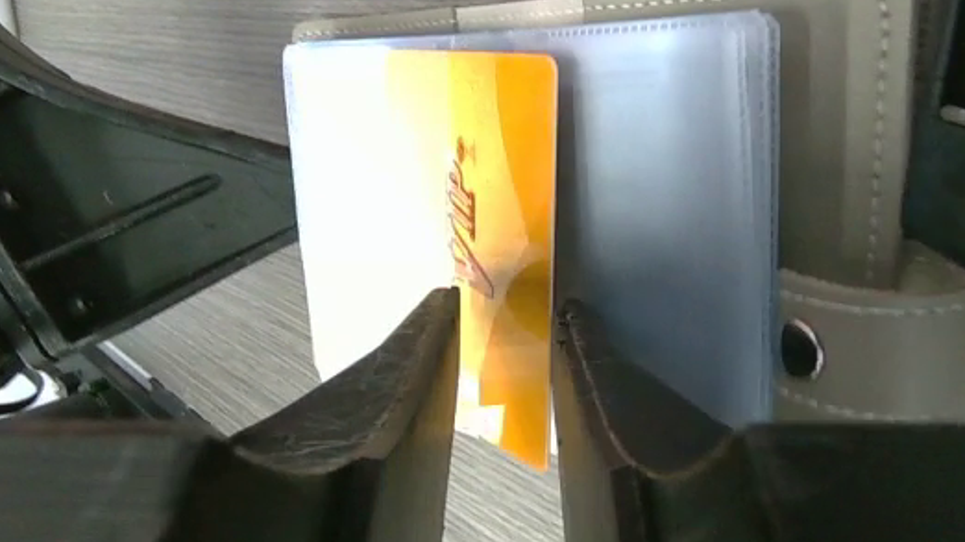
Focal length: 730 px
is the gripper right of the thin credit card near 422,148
Yes

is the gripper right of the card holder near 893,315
No

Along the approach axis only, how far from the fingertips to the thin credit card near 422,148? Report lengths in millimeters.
33

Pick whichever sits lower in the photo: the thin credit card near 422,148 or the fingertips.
The fingertips

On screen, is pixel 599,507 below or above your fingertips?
Below

